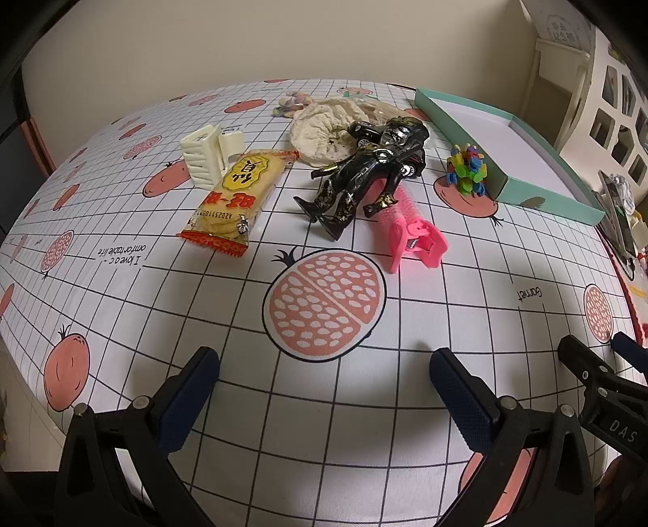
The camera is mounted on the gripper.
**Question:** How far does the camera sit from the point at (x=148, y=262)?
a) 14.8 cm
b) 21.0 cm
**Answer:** a

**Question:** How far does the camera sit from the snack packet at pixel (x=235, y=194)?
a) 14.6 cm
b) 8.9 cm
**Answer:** a

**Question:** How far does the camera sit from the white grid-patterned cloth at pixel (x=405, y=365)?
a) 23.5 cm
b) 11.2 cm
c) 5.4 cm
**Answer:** b

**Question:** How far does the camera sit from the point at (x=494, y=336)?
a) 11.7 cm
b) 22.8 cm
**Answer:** a

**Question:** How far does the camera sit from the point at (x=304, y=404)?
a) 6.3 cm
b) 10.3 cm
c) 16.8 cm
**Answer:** b

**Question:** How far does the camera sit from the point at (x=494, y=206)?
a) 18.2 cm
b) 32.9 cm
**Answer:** a

